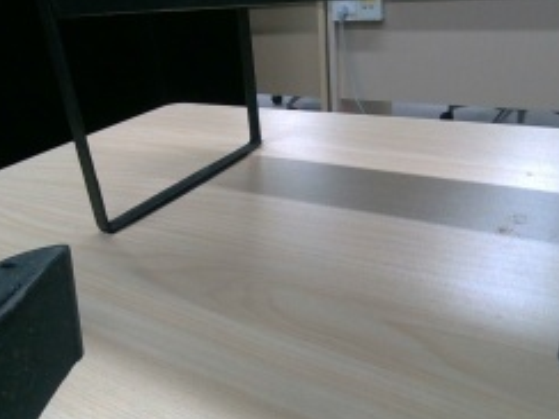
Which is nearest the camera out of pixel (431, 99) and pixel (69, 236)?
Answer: Going with pixel (69, 236).
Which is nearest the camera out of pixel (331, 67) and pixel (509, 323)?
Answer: Going with pixel (509, 323).
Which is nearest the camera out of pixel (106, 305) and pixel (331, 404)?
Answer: Going with pixel (331, 404).
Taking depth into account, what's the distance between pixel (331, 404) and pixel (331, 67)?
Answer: It's about 166.2 centimeters.
